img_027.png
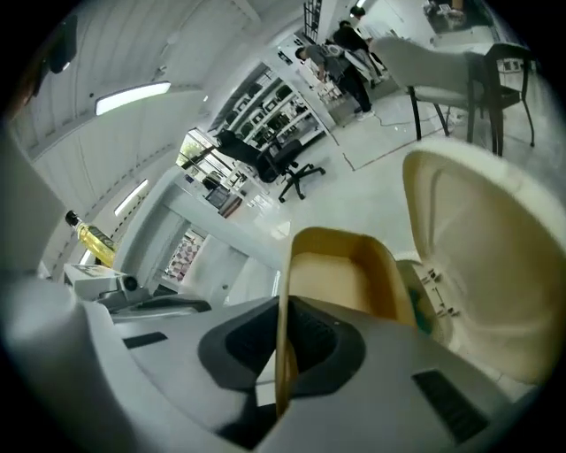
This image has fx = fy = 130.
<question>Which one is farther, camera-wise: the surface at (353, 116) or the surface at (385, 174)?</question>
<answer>surface at (353, 116)</answer>
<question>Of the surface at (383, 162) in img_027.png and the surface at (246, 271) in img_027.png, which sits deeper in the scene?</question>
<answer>surface at (246, 271) in img_027.png</answer>
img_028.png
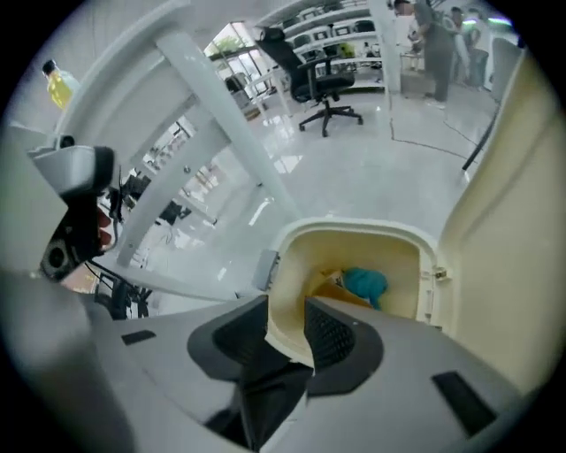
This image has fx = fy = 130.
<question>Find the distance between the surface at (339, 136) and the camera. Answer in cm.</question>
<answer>99.8</answer>
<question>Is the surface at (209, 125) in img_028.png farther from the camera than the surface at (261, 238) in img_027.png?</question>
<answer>No</answer>
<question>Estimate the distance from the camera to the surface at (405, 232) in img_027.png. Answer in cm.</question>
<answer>53.0</answer>
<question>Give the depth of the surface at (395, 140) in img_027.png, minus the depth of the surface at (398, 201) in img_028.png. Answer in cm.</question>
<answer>34.4</answer>
